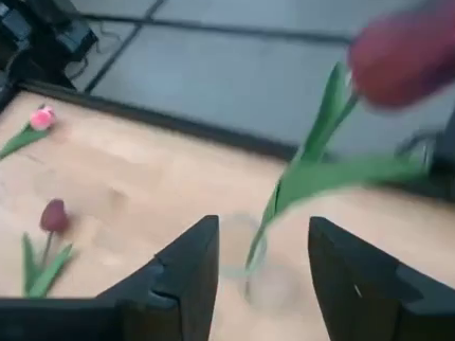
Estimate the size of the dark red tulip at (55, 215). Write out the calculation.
Actual size ≈ 4.4 cm
Endpoints: (55, 199), (55, 232)
Apparent size = 232 − 199 = 33 px
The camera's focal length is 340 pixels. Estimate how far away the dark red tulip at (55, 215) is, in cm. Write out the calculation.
Depth = focal length × actual size ÷ apparent size = 340 × 4.4 ÷ 33 = 45.3 cm
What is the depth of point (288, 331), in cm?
33.5
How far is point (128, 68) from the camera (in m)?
2.013
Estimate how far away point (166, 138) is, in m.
0.510
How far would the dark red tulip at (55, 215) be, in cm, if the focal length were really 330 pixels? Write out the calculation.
Depth = focal length × actual size ÷ apparent size = 330 × 4.4 ÷ 33 = 44.0 cm
